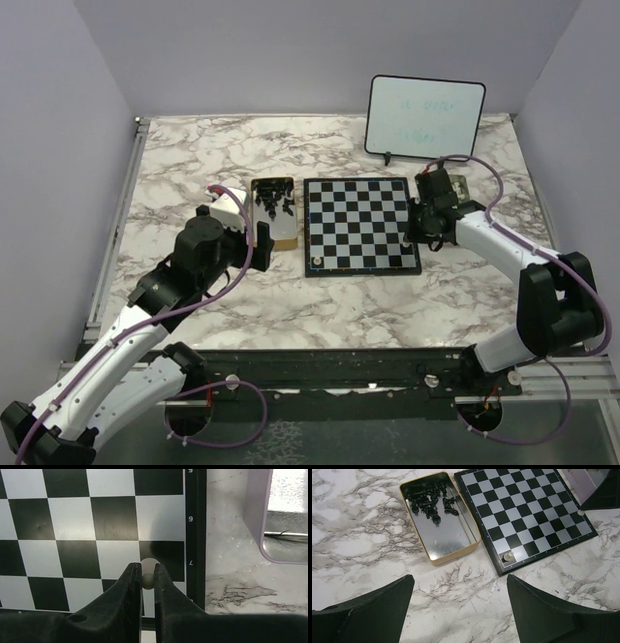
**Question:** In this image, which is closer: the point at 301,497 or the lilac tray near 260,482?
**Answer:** the lilac tray near 260,482

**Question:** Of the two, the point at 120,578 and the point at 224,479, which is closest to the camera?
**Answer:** the point at 120,578

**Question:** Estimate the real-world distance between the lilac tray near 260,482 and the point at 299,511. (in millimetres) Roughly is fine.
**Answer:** approximately 54 millimetres

